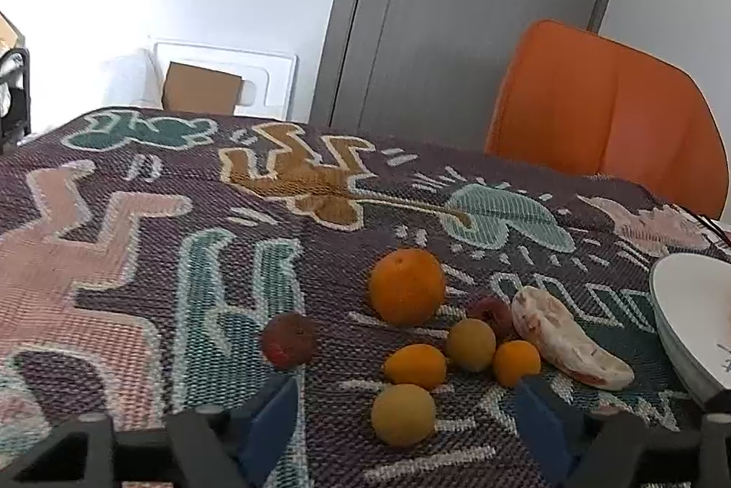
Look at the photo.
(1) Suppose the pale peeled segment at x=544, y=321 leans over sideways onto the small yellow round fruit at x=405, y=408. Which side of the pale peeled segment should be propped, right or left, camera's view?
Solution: left
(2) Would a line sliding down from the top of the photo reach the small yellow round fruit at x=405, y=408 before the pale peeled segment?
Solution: no
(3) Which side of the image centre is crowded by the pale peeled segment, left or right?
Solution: right
